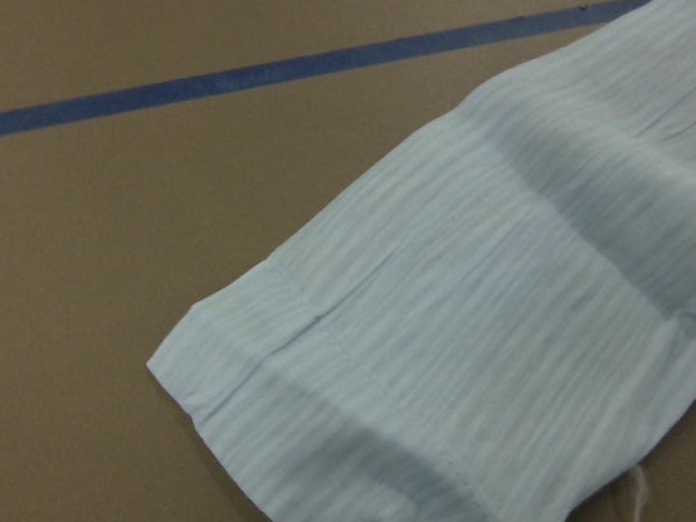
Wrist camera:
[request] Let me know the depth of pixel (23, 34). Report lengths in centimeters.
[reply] About 21.9 cm.
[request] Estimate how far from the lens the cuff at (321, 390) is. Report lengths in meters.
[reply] About 0.168 m.
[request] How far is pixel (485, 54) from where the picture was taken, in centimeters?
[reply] About 22.6 cm.
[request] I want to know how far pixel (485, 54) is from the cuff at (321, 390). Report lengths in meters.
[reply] About 0.144 m.
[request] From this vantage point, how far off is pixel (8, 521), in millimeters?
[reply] About 159 mm.
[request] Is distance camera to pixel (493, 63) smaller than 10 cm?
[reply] No.
